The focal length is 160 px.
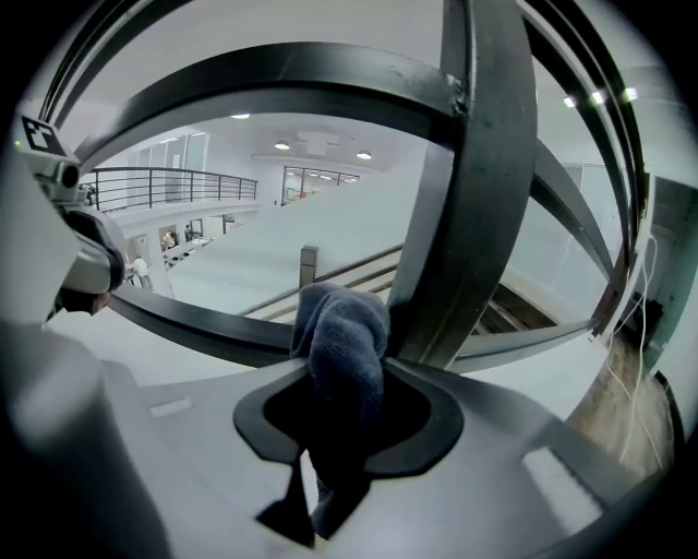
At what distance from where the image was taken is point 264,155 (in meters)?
5.707

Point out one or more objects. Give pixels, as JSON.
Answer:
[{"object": "dark blue cloth", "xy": [344, 326]}, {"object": "thick upright post", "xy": [469, 219]}]

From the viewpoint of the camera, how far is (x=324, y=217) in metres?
1.434

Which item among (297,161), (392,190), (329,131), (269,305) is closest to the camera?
(392,190)

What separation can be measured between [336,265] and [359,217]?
511mm

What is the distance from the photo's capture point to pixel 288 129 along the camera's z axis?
15.471 ft

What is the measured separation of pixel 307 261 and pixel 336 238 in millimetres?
365

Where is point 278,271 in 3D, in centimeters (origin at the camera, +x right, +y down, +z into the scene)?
(-76.9, -5.8, 163.8)

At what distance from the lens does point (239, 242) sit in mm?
1510

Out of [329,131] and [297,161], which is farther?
[297,161]

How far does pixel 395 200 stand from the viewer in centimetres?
137.8

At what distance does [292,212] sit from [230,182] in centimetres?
612.9

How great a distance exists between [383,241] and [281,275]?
109.4 centimetres

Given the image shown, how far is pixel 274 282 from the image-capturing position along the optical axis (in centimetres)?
169.3

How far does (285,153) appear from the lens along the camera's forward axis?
5722 mm

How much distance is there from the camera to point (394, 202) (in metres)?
1.387

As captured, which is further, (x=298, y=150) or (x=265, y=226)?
(x=298, y=150)

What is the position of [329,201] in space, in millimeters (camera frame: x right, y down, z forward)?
(-198, -668, 1378)
